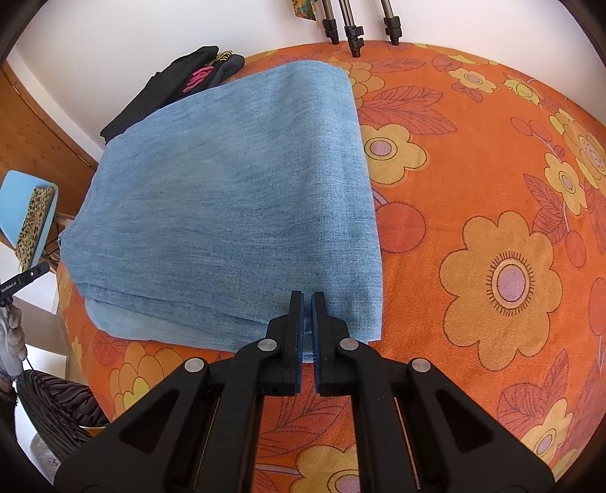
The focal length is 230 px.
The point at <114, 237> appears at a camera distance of 0.183 m.
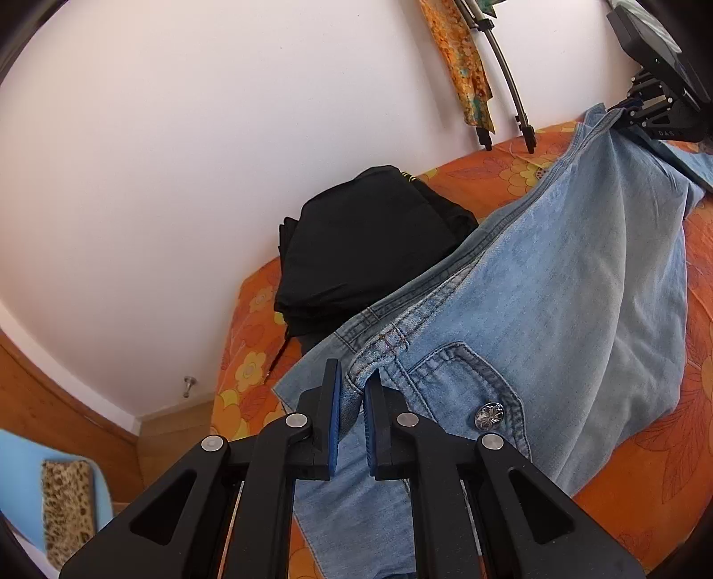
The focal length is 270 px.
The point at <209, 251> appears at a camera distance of 0.488 m.
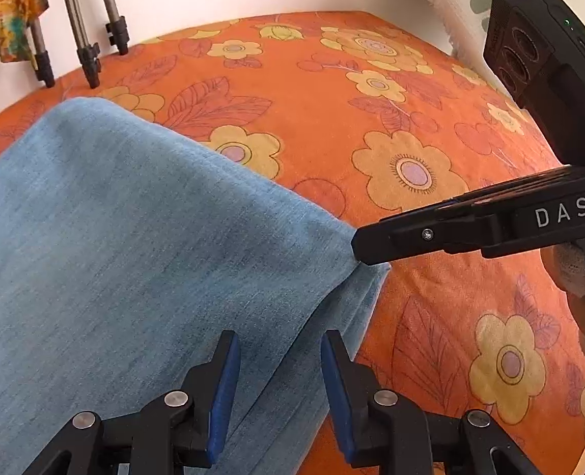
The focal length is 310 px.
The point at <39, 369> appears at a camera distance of 0.096 m.
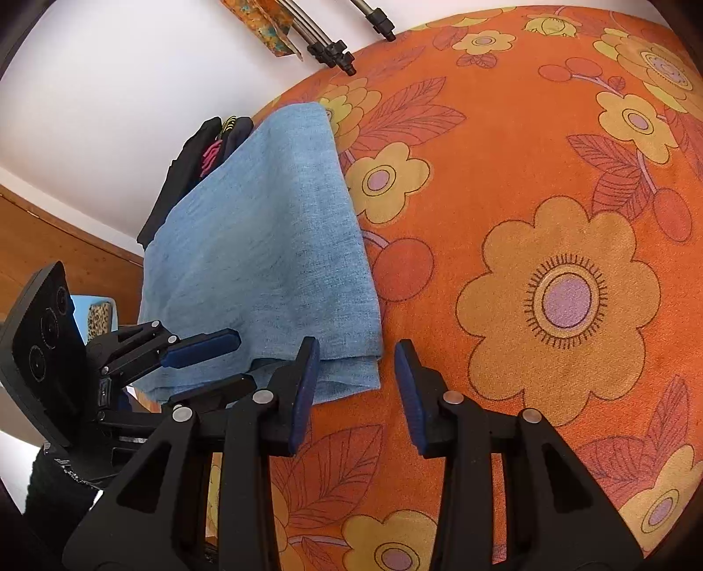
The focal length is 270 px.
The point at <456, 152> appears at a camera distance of 0.152 m.
